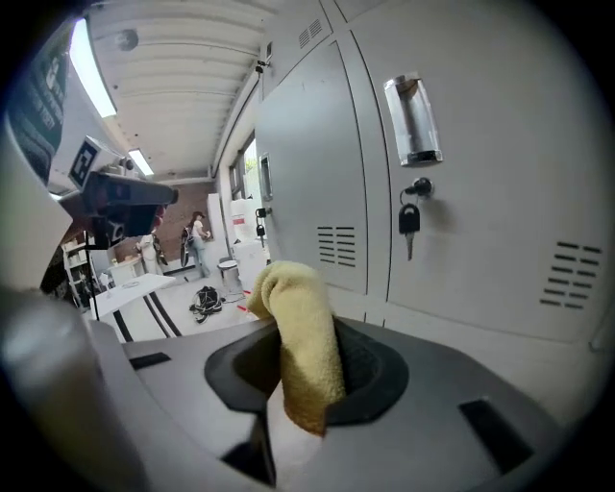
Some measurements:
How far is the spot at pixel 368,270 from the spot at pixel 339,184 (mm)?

121 millimetres

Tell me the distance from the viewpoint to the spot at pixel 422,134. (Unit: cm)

9.6 centimetres

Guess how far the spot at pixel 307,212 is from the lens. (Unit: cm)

24.0 centimetres

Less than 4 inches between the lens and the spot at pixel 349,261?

no

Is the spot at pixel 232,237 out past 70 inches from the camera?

yes

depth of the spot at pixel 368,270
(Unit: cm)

17.9 centimetres

